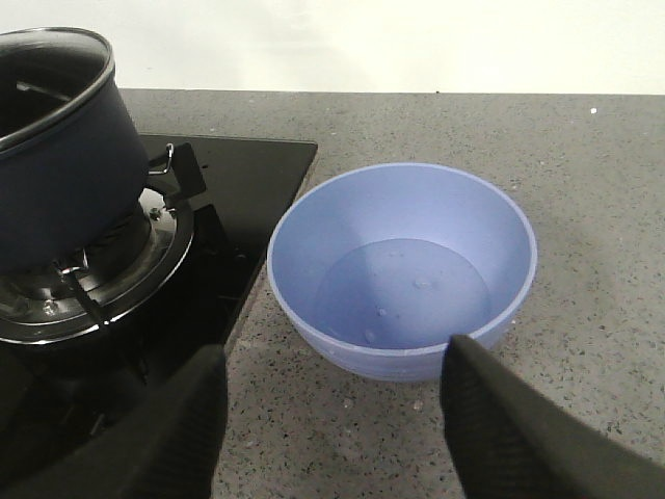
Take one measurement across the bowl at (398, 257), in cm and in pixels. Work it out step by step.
Physical size ≈ 14.3 cm
Opposite edges: (297, 330), (513, 200)
Size in pixels = √((513 - 297)² + (330 - 200)²) = 252 px
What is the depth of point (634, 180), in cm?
40.0
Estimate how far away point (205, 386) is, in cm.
9.5
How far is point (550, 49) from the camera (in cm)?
48.7
